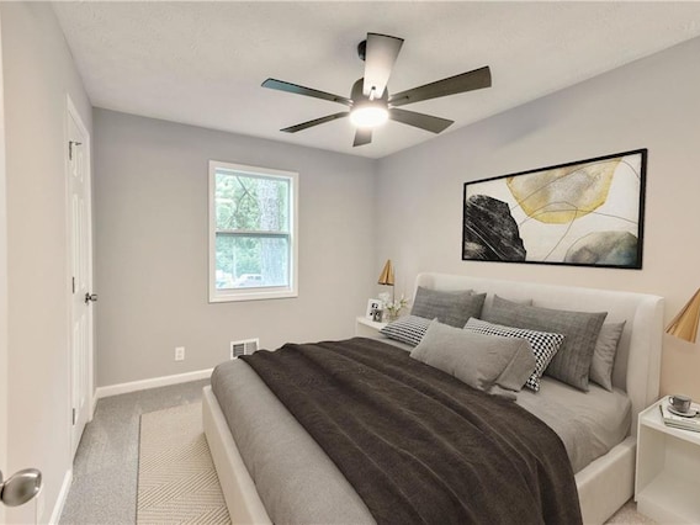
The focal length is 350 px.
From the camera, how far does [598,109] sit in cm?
246

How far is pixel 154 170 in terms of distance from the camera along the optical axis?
323 centimetres

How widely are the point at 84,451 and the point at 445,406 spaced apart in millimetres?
2366

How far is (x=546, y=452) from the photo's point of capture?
4.94ft

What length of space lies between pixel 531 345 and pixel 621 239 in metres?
0.95

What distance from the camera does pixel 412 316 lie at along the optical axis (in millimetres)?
3178

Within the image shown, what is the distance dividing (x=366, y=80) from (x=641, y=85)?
1779 mm

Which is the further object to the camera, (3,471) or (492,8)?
(492,8)

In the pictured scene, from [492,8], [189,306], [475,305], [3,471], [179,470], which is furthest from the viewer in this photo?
[189,306]

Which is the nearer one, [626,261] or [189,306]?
[626,261]

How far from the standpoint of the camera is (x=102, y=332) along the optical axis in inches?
121

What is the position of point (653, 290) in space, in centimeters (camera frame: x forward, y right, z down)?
(223, 185, 17)

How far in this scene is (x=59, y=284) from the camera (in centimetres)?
179

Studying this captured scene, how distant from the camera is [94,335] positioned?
2.93 m

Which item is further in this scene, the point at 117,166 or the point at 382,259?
the point at 382,259

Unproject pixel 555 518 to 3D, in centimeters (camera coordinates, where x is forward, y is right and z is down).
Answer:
(140, 79, 99)

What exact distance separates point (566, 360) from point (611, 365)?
0.89ft

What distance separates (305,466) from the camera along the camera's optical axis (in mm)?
1325

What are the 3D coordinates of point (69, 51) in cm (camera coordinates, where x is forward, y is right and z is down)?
(206, -168, -126)

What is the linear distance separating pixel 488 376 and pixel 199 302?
2761 millimetres

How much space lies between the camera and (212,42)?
79.4 inches

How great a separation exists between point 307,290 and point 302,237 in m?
0.63

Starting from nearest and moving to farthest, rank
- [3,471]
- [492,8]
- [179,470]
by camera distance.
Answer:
[3,471]
[492,8]
[179,470]
